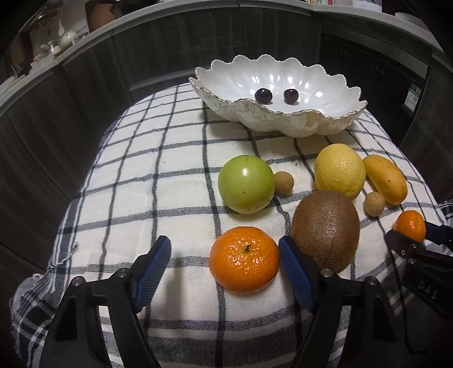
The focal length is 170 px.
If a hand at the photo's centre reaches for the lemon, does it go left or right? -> Right.
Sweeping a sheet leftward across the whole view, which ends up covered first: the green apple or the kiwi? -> The kiwi.
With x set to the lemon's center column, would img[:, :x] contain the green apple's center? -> Yes.
